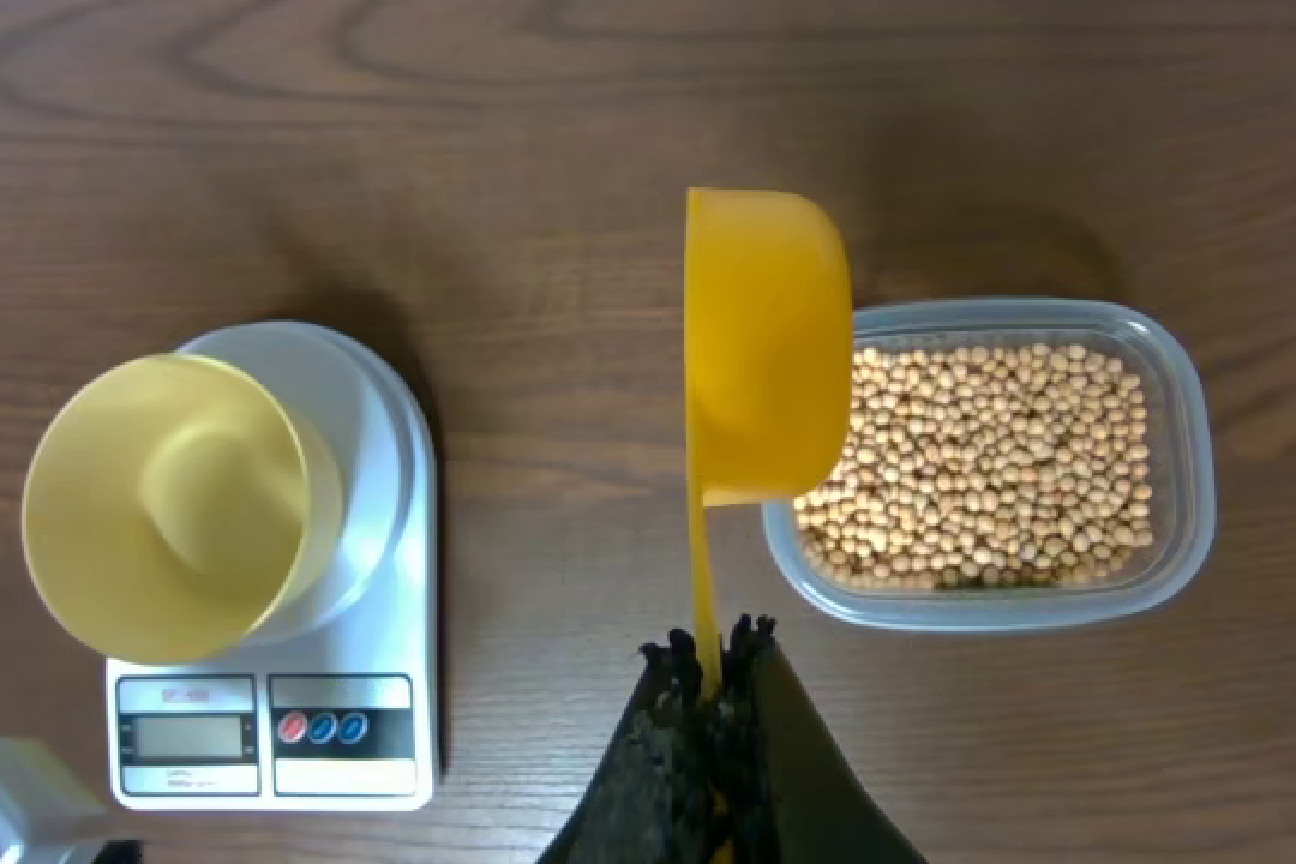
To drag the scale at (277,728) toward the centre of the photo, which way should it be pulled, left or right?
right
Would rotating the camera to the right push the pale-yellow bowl at (186,488) further from the centre of view?
yes
If I push the scale at (277,728) from its right side, will it move toward the centre or away from the centre of the photo?
away from the centre
